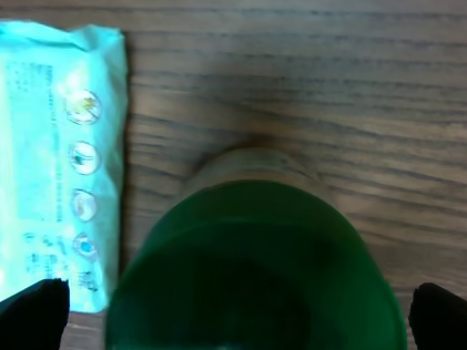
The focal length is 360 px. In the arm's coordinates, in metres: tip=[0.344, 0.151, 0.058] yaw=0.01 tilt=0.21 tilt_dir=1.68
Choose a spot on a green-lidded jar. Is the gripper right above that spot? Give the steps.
Green-lidded jar: pixel (252, 291)
Spot straight below the gripper: (244, 216)
Offset right in the picture ≈ 0.003 m
Offset up in the picture ≈ 0.019 m, ignoring height (the point only appears below the landing spot because of the viewpoint)
Picture right, in the arm's axes = (cos(yaw), sin(yaw)) = (cos(0.01), sin(0.01)) = (1.000, 0.010)
Picture up, in the arm's axes = (-sin(yaw), cos(yaw)) = (-0.010, 1.000)
Move = offset right × picture right + offset up × picture up = 0.003 × (1.000, 0.010) + 0.019 × (-0.010, 1.000) = (0.003, 0.019) m
New position = tip + move = (0.344, 0.151) + (0.003, 0.019) = (0.347, 0.170) m
Distance to move = √(0.003² + 0.019²) = 0.019 m
Lined up (within 0.02 m)? 0.019 < 0.02, so yes
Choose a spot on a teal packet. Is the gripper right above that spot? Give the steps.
Teal packet: pixel (20, 80)
Spot straight below the gripper: (244, 216)
Offset right in the picture ≈ -0.078 m
Offset up in the picture ≈ 0.057 m
Picture right, in the arm's axes = (cos(yaw), sin(yaw)) = (cos(0.01), sin(0.01)) = (1.000, 0.010)
Picture up, in the arm's axes = (-sin(yaw), cos(yaw)) = (-0.010, 1.000)
Move = offset right × picture right + offset up × picture up = -0.078 × (1.000, 0.010) + 0.057 × (-0.010, 1.000) = (-0.079, 0.056) m
New position = tip + move = (0.344, 0.151) + (-0.079, 0.056) = (0.265, 0.207) m
Distance to move = √((-0.079)² + 0.056²) = 0.097 m
Lined up (within 0.02 m)? 0.097 ≥ 0.02, so no
